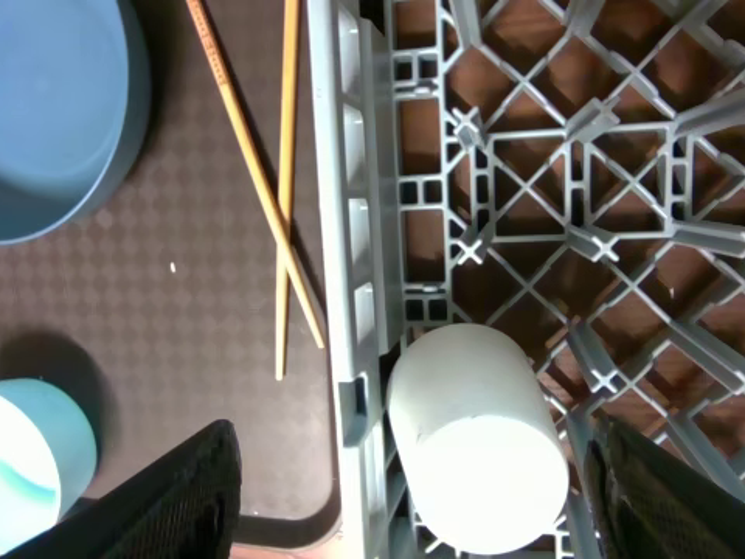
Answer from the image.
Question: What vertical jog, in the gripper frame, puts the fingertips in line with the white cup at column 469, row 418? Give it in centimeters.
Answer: 4.9 cm down

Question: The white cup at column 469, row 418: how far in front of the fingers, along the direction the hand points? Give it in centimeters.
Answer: 7.1 cm

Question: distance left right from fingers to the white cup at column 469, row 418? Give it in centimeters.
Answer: 2.3 cm to the right

